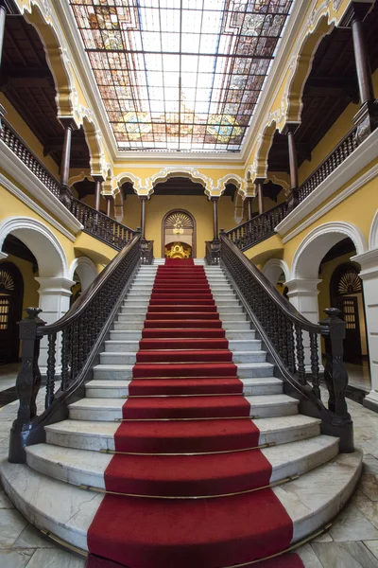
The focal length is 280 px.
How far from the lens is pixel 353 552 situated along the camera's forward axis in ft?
5.10

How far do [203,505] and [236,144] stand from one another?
12.4m

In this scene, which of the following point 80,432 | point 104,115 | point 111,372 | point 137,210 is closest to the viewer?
point 80,432

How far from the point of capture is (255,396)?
296 centimetres

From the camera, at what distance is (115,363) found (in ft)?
11.6

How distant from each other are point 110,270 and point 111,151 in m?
8.88

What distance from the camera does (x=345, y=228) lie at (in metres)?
4.95

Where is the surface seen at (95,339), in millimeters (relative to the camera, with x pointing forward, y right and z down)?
(3646, -1212, 720)

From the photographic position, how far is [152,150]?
1184 centimetres

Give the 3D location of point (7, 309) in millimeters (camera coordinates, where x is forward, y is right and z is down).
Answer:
(9977, -6481, 892)

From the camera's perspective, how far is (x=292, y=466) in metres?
2.04

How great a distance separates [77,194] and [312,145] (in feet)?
34.7

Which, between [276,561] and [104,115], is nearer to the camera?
[276,561]

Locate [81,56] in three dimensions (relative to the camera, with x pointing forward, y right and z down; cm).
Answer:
(755, -289, -612)

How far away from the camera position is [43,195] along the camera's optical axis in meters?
5.54

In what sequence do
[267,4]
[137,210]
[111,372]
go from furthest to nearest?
[137,210] → [267,4] → [111,372]

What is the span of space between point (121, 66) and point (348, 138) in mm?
6810

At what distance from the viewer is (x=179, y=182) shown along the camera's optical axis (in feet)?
43.7

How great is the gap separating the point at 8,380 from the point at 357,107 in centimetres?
1183

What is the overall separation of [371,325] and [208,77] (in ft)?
27.3

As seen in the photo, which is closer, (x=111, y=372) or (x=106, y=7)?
(x=111, y=372)

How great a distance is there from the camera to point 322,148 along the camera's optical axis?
9.98 meters

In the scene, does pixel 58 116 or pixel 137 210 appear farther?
pixel 137 210
